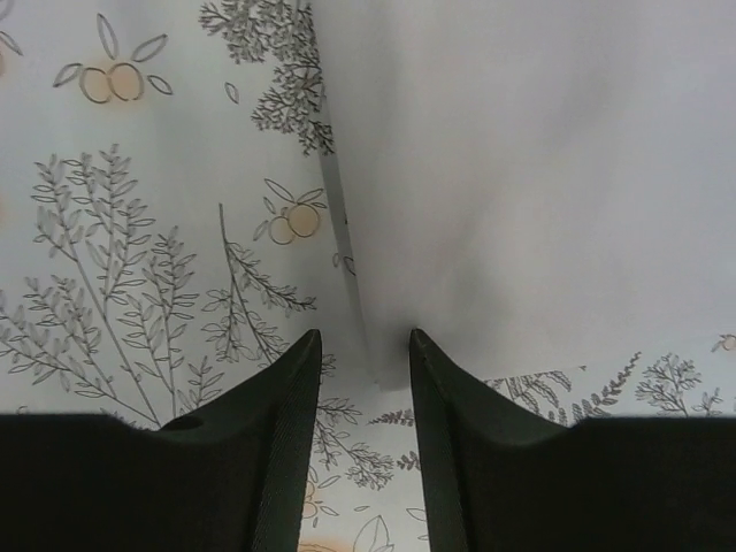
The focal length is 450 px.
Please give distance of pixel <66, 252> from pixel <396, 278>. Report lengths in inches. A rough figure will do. 4 inches
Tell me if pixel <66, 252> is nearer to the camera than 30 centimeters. yes
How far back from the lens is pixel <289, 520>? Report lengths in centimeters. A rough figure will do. 9 centimeters
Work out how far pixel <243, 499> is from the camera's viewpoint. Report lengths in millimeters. 62 millimeters
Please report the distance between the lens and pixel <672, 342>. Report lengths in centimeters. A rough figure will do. 17 centimeters
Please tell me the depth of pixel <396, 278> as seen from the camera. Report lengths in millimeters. 147 millimeters
